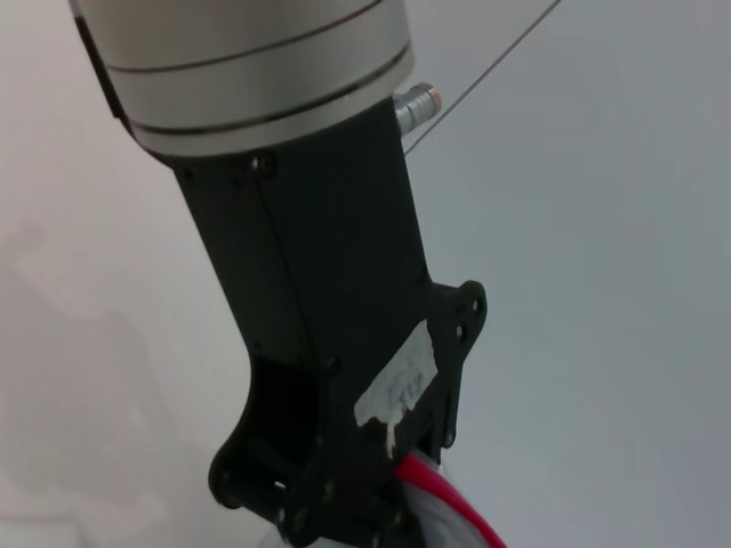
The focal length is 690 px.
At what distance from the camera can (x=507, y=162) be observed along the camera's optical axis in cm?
39.0

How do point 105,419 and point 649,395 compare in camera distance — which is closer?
point 105,419

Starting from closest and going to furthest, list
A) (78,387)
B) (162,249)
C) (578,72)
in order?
1. (78,387)
2. (162,249)
3. (578,72)

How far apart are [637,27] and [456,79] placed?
0.11m

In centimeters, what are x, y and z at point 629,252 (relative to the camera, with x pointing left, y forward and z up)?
(-15.2, 41.3, 1.3)

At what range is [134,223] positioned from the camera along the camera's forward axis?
0.24m

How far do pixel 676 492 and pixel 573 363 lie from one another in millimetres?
89

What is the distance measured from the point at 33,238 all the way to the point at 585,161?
0.29 metres

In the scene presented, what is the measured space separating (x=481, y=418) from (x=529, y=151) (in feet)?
0.55

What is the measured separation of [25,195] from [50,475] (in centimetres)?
8.5

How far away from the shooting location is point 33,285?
21.1cm

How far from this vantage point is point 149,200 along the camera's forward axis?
9.68 inches

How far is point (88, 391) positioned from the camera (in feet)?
0.70

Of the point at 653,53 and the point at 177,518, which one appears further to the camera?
the point at 653,53

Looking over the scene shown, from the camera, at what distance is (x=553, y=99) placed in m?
0.38

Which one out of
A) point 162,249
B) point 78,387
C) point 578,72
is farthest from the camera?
point 578,72

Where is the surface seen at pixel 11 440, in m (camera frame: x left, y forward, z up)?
(0.100, 0.194, -0.046)

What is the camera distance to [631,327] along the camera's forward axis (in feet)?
1.33

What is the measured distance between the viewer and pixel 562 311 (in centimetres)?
42.8

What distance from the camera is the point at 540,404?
0.43m

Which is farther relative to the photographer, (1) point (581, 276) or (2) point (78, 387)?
(1) point (581, 276)

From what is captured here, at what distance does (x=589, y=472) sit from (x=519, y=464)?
0.04m

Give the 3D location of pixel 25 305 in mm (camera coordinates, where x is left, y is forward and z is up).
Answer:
(103, 208, -9)
